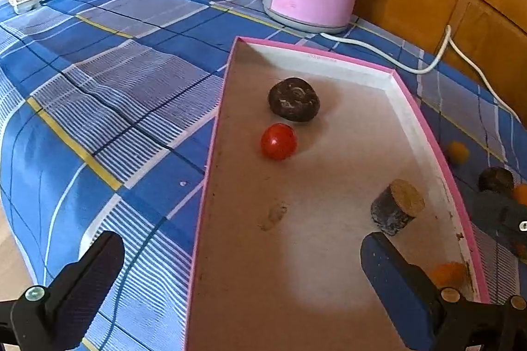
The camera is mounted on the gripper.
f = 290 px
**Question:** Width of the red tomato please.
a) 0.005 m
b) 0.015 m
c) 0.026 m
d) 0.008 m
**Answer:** c) 0.026 m

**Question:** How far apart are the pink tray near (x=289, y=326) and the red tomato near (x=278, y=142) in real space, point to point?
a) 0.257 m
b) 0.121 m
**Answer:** b) 0.121 m

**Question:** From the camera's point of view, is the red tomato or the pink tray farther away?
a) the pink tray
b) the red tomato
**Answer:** b) the red tomato

